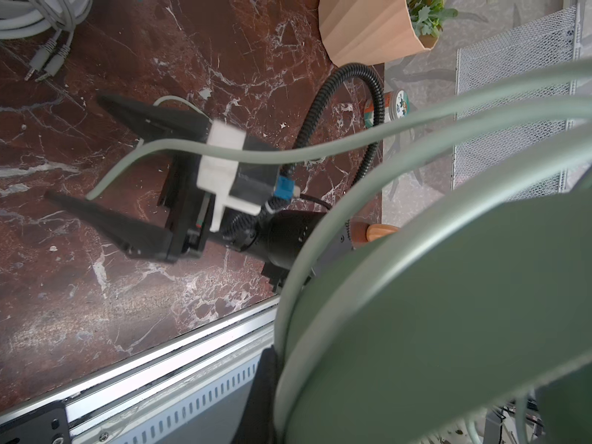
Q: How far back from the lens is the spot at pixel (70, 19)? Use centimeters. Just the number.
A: 22.3
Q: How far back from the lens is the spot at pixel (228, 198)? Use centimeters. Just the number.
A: 15.6
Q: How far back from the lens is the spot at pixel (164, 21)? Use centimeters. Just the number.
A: 32.0
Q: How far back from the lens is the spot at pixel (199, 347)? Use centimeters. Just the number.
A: 39.2
